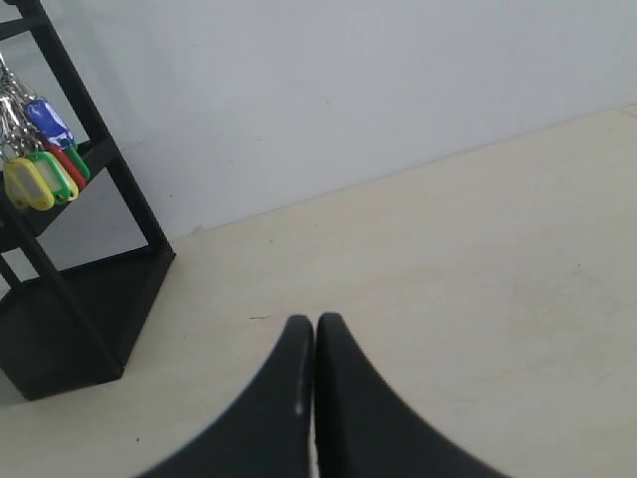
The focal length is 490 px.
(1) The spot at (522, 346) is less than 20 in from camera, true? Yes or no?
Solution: yes
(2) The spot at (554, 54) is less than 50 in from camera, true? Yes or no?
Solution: yes
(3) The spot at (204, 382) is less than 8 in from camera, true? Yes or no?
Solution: no
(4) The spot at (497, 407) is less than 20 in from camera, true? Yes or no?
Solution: yes
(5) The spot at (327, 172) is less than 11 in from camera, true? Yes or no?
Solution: no
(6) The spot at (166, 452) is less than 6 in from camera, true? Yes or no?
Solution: no
